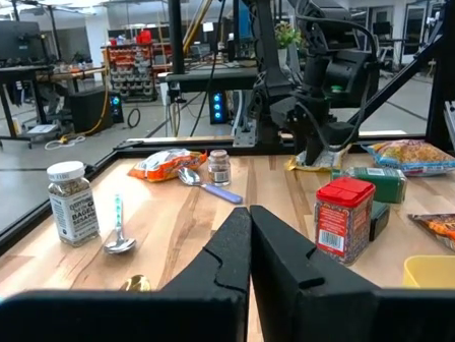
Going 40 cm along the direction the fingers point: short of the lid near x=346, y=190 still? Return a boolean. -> False
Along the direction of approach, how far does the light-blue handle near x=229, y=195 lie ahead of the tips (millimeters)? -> The light-blue handle near x=229, y=195 is 408 mm ahead.
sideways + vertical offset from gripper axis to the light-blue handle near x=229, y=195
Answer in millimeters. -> It's 8 mm right and 189 mm down in the gripper's frame.
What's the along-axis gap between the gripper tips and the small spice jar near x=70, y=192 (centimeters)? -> 29.0 cm from the fingertips.
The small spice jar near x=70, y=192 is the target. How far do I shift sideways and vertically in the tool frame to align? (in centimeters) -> Aligning the claw with the small spice jar near x=70, y=192 in the tool frame takes 20.2 cm left and 12.8 cm down.
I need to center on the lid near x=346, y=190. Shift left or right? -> The lid near x=346, y=190? right.
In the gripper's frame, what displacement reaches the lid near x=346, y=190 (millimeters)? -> Using the gripper's own axes, the move from the fingertips to the lid near x=346, y=190 is 134 mm right, 101 mm down and 239 mm forward.
